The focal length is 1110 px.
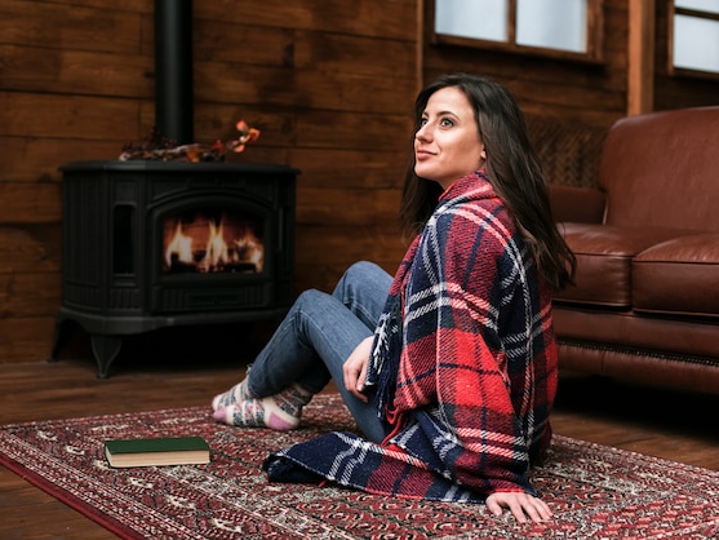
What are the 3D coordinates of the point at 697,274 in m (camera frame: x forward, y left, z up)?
(2.60, -0.79, -0.01)

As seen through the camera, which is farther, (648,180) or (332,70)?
(332,70)

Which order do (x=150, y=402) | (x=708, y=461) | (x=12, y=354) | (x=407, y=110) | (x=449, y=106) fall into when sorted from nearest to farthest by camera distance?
(x=449, y=106) → (x=708, y=461) → (x=150, y=402) → (x=12, y=354) → (x=407, y=110)

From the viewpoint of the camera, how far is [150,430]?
2650mm

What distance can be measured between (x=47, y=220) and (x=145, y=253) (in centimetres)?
49

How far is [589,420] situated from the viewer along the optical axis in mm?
2914

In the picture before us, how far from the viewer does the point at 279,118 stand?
422cm

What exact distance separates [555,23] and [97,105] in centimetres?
230

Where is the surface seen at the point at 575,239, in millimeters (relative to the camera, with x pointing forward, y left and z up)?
(2968, -577, 81)

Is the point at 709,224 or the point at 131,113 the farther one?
the point at 131,113

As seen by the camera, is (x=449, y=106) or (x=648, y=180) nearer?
(x=449, y=106)

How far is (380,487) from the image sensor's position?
1.98 meters

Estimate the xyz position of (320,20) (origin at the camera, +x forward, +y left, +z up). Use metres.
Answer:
(4.32, 0.15, 0.97)

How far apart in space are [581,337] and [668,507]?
3.29 feet

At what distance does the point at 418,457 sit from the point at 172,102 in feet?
7.12

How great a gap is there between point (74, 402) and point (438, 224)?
155 cm

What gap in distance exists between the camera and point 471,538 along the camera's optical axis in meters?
1.73

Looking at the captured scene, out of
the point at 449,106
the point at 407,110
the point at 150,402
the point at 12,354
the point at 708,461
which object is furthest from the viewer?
the point at 407,110

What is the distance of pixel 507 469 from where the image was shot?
189 centimetres

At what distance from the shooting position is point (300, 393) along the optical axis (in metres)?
2.52

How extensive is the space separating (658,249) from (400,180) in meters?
1.96

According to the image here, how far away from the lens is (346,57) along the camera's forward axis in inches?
173

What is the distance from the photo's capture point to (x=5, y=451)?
238 cm
